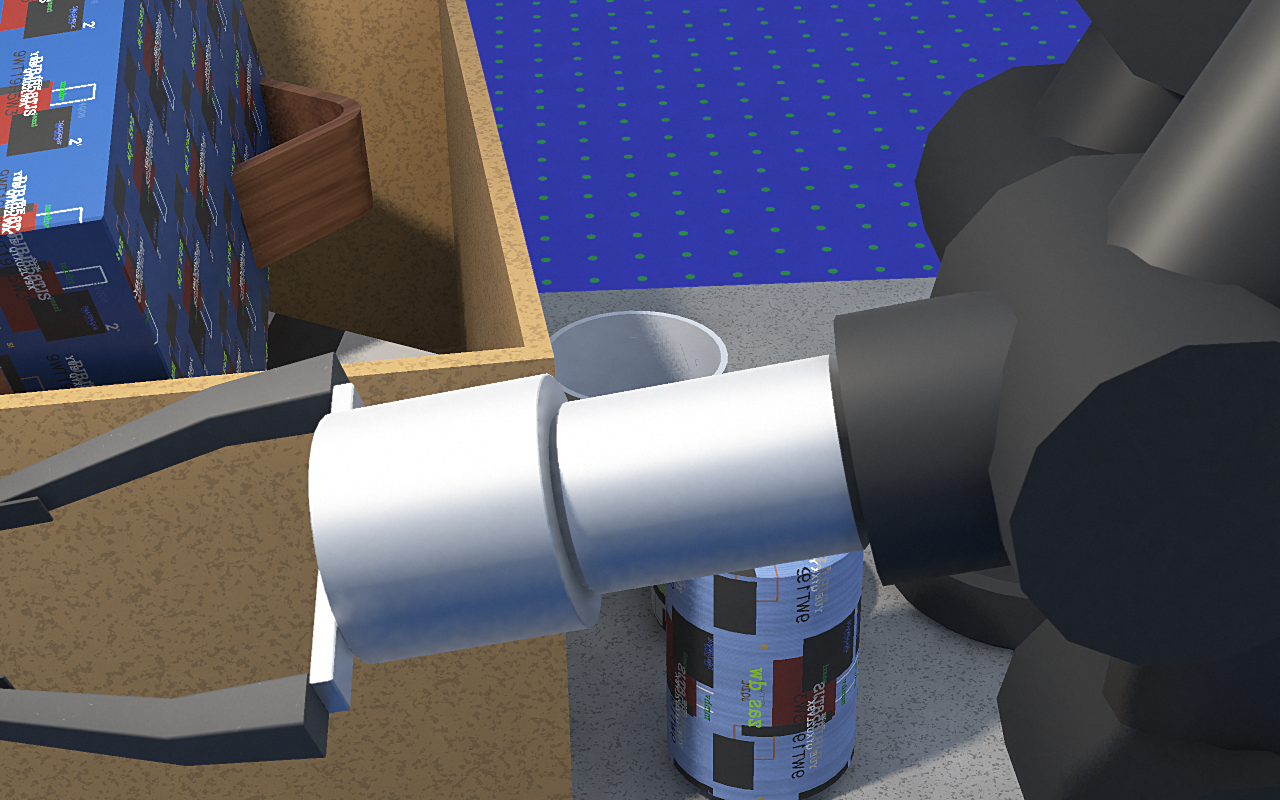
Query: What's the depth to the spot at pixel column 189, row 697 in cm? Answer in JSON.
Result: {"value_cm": 52.9}
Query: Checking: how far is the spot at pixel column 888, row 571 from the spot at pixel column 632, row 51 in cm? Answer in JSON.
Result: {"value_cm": 281.2}
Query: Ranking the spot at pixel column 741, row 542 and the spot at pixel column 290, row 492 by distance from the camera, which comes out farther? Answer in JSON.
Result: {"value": "spot at pixel column 290, row 492"}
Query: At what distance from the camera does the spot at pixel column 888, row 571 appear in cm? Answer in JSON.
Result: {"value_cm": 52.1}
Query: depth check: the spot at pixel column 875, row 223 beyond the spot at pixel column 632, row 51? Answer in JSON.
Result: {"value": false}
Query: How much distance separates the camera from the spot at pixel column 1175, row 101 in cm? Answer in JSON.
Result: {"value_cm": 82.6}
